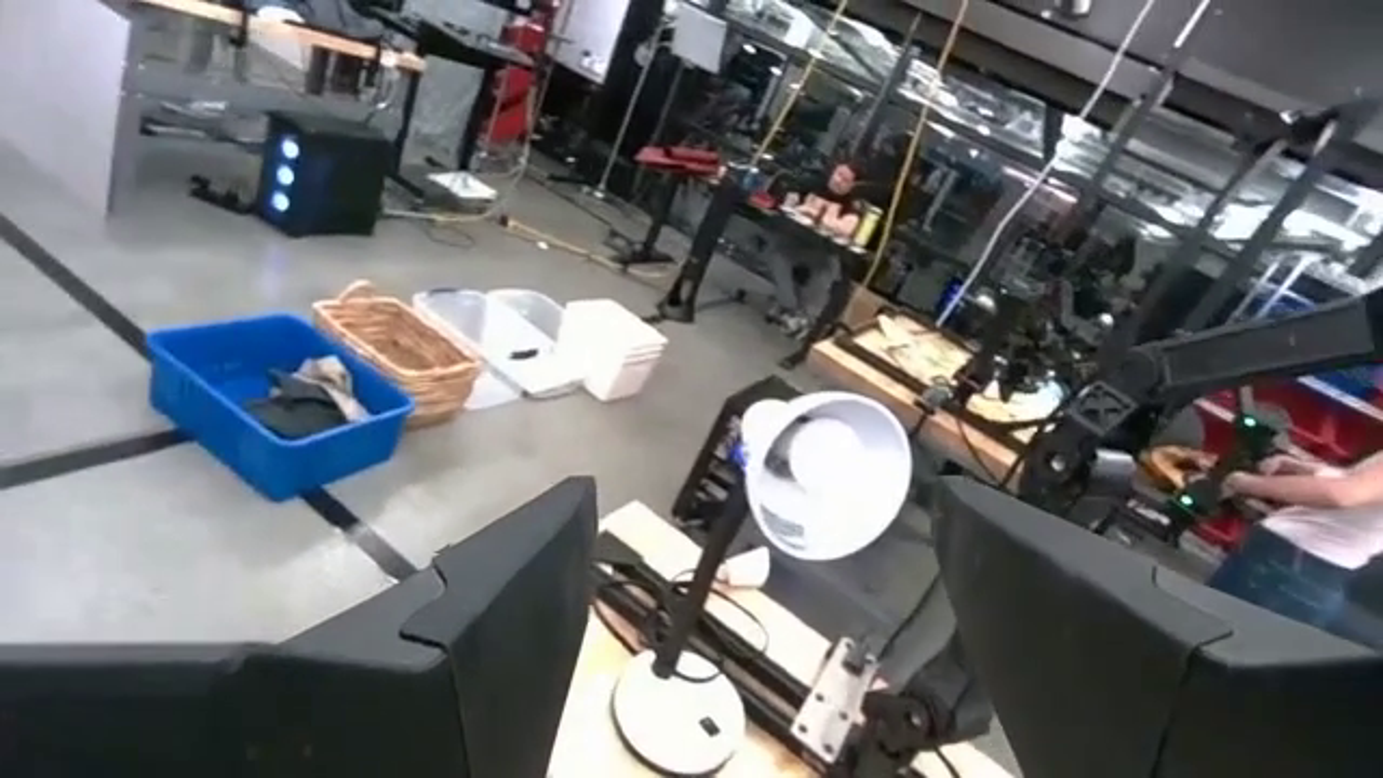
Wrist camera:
(1) Measure the width of the blue crate near x=212, y=357 from the image. Measure in cm. A rough figure will do.
Solution: About 61 cm.
(2) In this picture, how far from the camera is the blue crate near x=212, y=357 in cm? A rough figure will do.
Solution: About 199 cm.
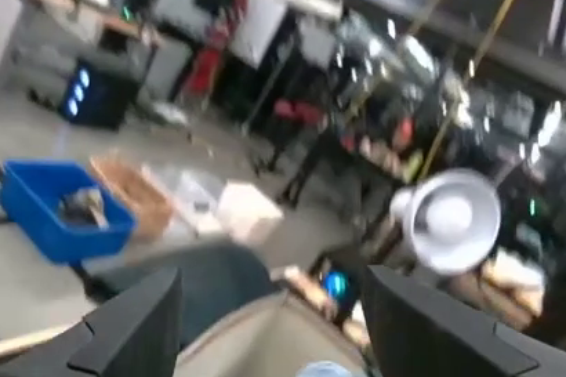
(3) In this picture, how far from the camera is the blue crate in cm? A rough figure will do.
Solution: About 194 cm.
